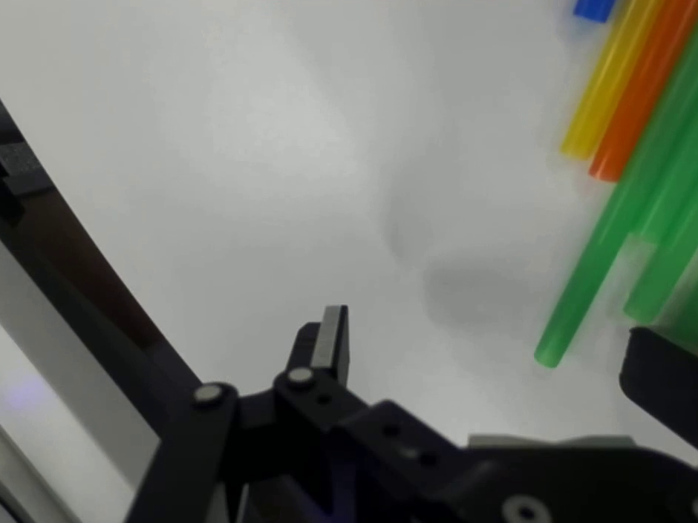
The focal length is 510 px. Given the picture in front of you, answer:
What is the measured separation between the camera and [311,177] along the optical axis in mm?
172

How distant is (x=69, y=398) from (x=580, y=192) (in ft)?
0.803

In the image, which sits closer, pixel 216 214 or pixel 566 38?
pixel 566 38

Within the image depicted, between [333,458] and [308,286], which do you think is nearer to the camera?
[333,458]

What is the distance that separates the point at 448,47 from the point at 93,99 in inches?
5.75

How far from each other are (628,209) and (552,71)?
0.040m

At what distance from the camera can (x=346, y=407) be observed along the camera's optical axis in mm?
102

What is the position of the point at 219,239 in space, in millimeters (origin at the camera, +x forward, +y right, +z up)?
(203, -50, 8)

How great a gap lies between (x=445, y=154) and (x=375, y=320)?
6.6 cm

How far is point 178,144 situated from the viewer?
0.195m

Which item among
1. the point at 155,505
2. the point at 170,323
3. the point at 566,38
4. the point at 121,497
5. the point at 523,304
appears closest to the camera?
the point at 155,505

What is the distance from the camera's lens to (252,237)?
19.5cm

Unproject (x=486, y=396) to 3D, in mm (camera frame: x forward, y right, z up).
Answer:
(171, 47, -46)

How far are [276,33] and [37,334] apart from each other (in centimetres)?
19.5

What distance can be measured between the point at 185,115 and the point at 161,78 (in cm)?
1.5

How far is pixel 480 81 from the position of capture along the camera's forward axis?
13.4cm

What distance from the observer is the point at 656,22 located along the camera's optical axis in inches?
4.30

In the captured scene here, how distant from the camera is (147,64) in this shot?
188 millimetres

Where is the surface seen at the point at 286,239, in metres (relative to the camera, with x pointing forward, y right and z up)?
(0.187, -0.022, 0.008)

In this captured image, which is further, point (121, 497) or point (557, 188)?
point (121, 497)

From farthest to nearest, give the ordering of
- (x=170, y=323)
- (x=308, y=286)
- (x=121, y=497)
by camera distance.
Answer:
(x=121, y=497) → (x=170, y=323) → (x=308, y=286)

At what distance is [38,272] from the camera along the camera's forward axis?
287mm

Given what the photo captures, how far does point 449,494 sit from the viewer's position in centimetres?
7.1
